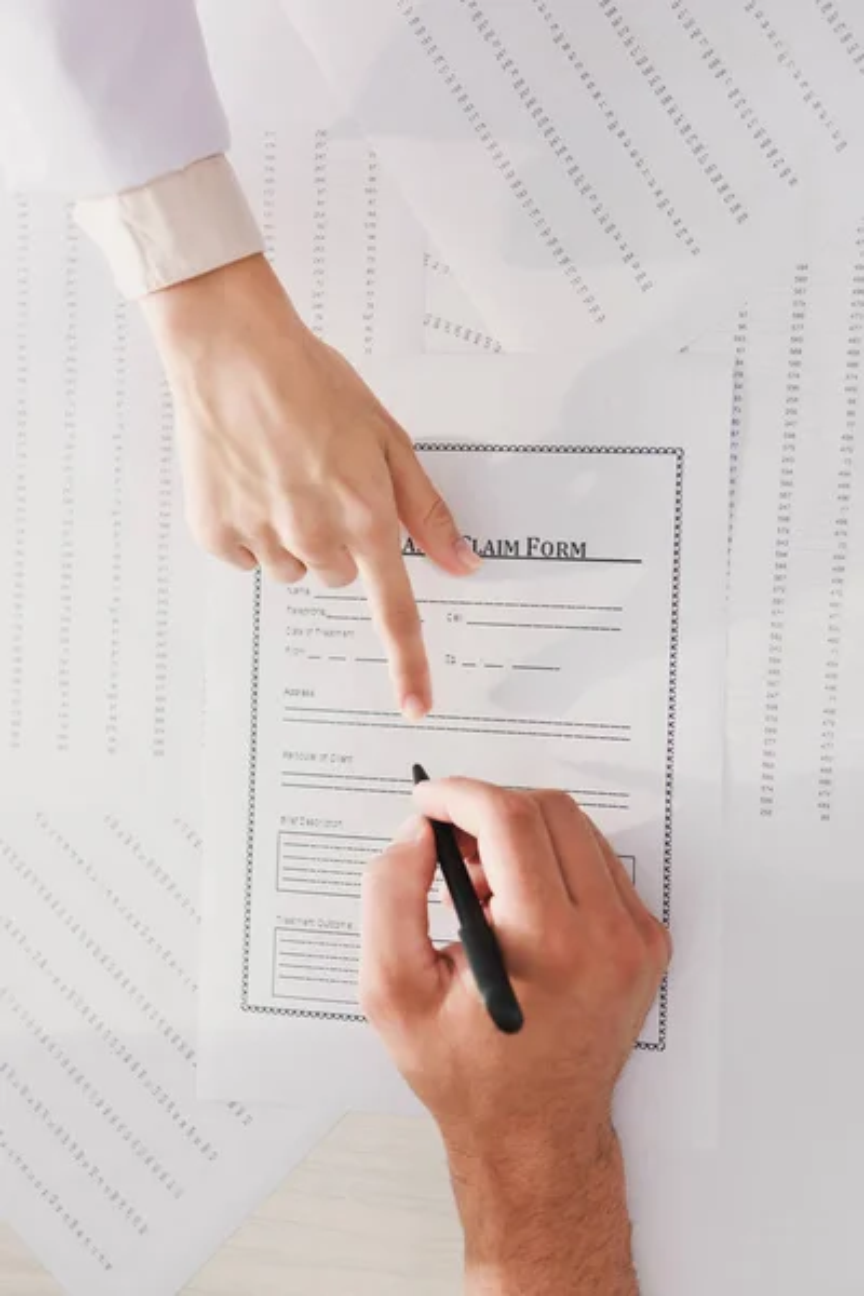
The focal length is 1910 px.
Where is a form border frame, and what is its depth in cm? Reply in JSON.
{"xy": [668, 726], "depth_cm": 77.1}
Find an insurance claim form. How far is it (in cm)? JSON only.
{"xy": [504, 707], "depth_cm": 78.2}
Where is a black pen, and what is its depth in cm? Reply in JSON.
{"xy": [476, 929], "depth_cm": 71.6}
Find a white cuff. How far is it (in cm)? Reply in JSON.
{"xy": [173, 227], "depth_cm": 69.7}
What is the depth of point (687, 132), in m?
0.755
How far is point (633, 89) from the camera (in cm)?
75.8
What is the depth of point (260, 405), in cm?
70.9
